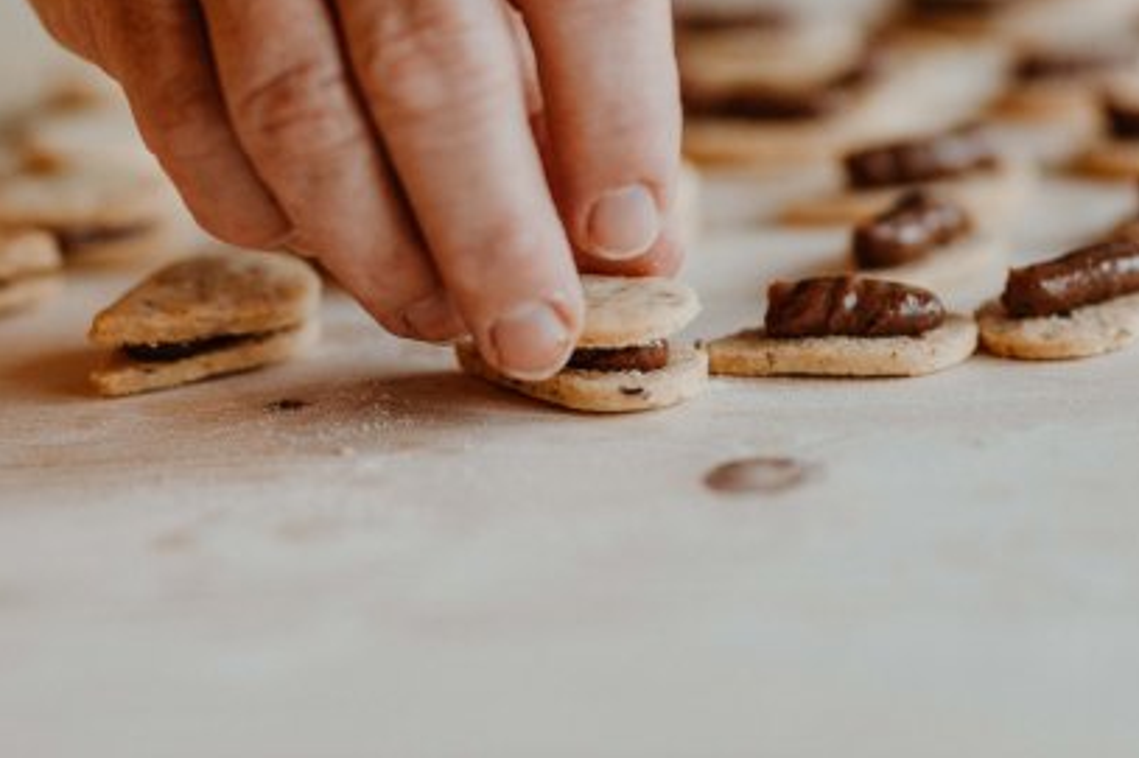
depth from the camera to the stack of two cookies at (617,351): 520 mm
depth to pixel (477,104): 486 mm
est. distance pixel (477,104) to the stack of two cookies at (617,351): 55 mm
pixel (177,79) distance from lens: 506 mm
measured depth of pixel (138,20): 508 mm
